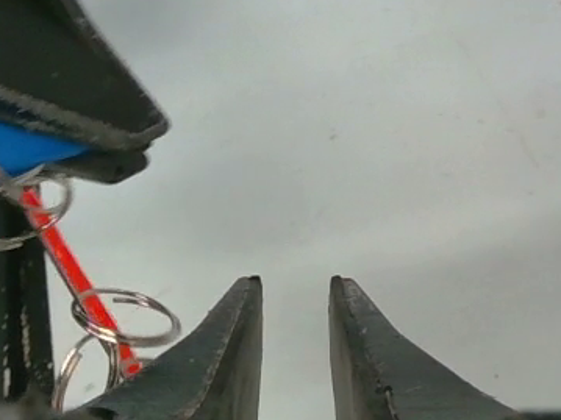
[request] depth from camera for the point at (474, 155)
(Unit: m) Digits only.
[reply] 0.423
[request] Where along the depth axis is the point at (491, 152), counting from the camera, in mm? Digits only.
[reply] 423
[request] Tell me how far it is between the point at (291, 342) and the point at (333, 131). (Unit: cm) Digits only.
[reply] 14.5
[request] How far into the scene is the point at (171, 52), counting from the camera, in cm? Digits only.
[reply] 49.2
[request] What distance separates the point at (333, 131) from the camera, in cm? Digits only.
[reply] 44.2
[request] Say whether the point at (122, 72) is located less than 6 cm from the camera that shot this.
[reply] no
